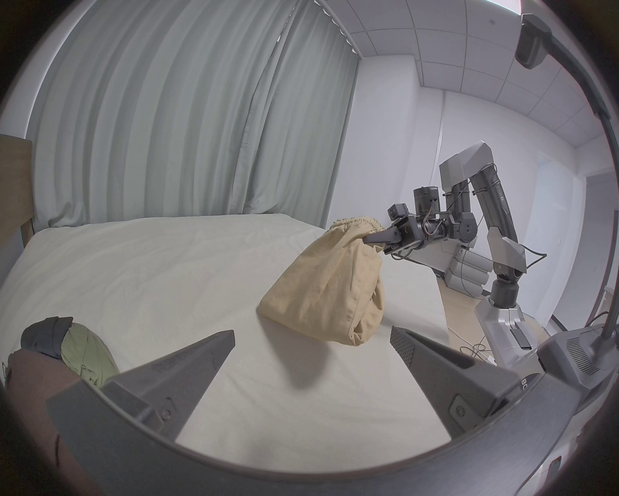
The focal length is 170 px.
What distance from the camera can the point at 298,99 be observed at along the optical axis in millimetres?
1237

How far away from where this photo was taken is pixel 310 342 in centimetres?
31.6

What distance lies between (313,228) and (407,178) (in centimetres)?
192.0

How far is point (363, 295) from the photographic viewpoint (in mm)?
225

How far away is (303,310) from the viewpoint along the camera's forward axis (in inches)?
10.00

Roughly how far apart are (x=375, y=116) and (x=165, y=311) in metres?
2.578

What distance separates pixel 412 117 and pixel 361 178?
123.6 cm

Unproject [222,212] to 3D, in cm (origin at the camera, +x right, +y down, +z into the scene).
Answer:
(-68.4, -28.7, 122.1)

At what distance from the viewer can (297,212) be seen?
74.46 inches

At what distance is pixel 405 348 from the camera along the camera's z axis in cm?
7.5

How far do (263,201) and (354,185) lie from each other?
119.7cm

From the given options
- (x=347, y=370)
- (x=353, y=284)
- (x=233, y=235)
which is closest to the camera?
(x=353, y=284)

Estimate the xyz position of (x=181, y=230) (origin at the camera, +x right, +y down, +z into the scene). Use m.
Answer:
(-0.632, -0.090, 0.708)

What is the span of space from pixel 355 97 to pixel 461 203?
2.467 metres

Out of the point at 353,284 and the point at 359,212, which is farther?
the point at 359,212

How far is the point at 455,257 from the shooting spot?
187.9 cm

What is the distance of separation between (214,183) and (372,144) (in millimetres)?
1843

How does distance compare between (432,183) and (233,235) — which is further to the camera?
(432,183)

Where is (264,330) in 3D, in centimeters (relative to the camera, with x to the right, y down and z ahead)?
(-9.3, 16.9, 31.9)

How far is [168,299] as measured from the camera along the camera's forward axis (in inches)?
11.96

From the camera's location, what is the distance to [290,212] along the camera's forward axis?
1817 millimetres

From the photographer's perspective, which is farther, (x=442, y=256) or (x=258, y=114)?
(x=442, y=256)

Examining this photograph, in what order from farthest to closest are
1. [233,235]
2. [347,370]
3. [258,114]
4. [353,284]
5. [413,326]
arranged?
[258,114]
[233,235]
[413,326]
[347,370]
[353,284]
